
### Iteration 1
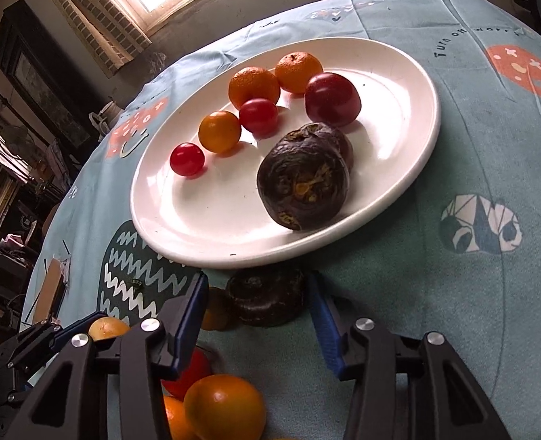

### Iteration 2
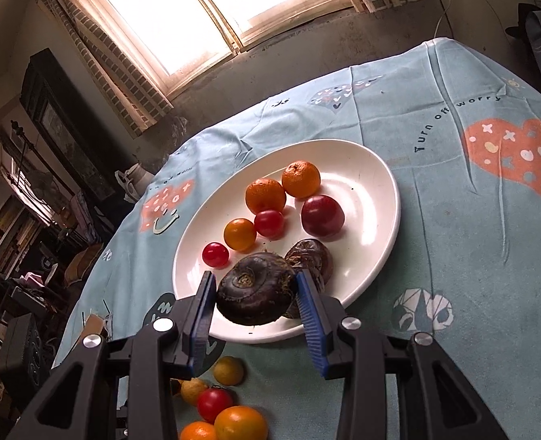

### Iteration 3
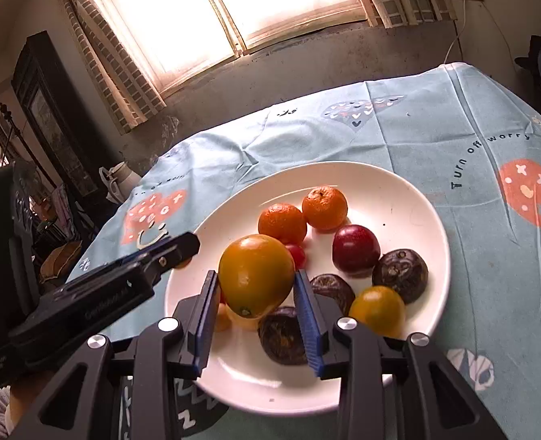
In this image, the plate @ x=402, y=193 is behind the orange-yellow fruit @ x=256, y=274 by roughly 4.0 in.
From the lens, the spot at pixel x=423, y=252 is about 6.7 in away.
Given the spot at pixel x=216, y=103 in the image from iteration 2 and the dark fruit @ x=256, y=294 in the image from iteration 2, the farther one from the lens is the spot at pixel x=216, y=103 in the image from iteration 2.
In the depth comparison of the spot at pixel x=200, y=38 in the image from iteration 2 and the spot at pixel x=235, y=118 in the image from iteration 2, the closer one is the spot at pixel x=235, y=118 in the image from iteration 2.
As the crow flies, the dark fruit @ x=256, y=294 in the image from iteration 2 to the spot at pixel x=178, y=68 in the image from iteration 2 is 53.8 in.
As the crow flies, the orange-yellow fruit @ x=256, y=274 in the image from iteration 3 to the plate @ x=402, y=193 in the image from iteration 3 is 6.8 in.
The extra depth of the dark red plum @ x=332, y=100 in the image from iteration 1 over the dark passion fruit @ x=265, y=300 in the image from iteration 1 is 1.3 in.
